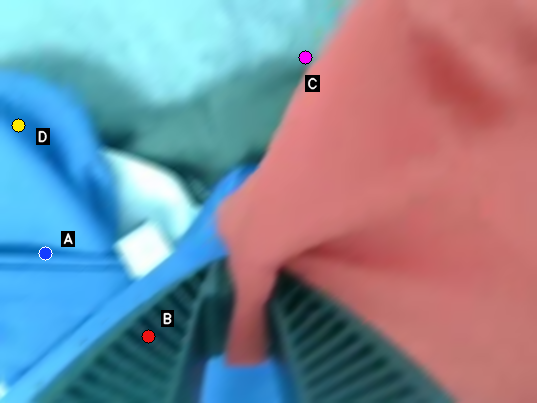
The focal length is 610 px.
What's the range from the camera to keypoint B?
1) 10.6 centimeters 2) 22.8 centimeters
1)
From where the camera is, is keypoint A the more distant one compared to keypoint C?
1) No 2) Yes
1)
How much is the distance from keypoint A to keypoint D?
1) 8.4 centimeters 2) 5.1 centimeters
2)
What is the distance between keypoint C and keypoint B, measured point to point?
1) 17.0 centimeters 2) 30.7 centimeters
1)
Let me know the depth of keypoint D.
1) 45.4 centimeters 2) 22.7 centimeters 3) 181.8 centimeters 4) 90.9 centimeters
2)
